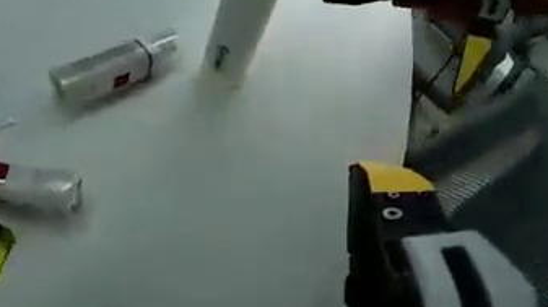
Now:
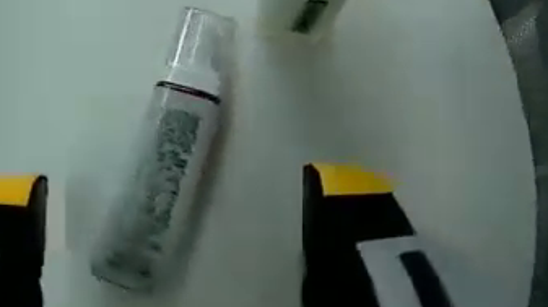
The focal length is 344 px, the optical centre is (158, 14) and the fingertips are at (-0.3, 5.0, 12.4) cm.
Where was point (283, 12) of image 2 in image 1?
[211, 52]
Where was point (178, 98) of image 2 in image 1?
[138, 50]
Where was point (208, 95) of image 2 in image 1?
[150, 56]
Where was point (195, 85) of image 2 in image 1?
[148, 49]
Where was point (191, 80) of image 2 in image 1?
[148, 46]
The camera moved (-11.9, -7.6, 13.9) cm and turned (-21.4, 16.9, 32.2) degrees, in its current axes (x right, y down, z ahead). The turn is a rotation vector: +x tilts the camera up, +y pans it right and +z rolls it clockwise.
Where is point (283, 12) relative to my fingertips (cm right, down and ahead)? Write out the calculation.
Match in image 1: (211, 52)
Lens distortion: small
Without the rotation = (211, 52) rotated by (21.4, -16.9, -32.2) degrees = (89, -80)
Disparity in x = 89 - 283 = -194 px
Pixels from centre = 89 - 158 = -69 px
Depth = (focal length * move right - pixels from centre * move ahead) / disparity = (344 * (-11.9) - (-69) * 13.9) / (-194) = (-4093.6 - (-959.1)) / (-194) = -3134.5 / (-194) = 16.2 cm
Right of the camera ≈ 6.1 cm
Down from the camera ≈ -0.1 cm
From the fingertips = (right, down, depth) - fingertips = (6.1, -0.1, 16.2) - (-0.3, 5.0, 12.4) = (6.4, -5.1, 3.8) cm
Between the fingers? no
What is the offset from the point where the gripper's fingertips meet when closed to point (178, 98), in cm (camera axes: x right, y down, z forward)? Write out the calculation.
Match in image 1: (138, 50)
Lens distortion: small
Without the rotation = (138, 50) rotated by (21.4, -16.9, -32.2) degrees = (21, -41)
Disparity in x = 21 - 178 = -157 px
Pixels from centre = 21 - 158 = -137 px
Depth = (focal length * move right - pixels from centre * move ahead) / disparity = (344 * (-11.9) - (-137) * 13.9) / (-157) = (-4093.6 - (-1904.3)) / (-157) = -2189.3 / (-157) = 13.9 cm
Right of the camera = (x - centre x) * depth / focal length = (178 - 158) * 13.9 / 344 = 0.8 cm
Down from the camera = (y - centre y) * depth / focal length = (98 - 14) * 13.9 / 344 = 3.4 cm
From the fingertips = (right, down, depth) - fingertips = (0.8, 3.4, 13.9) - (-0.3, 5.0, 12.4) = (1.1, -1.6, 1.5) cm
Between the fingers? maybe
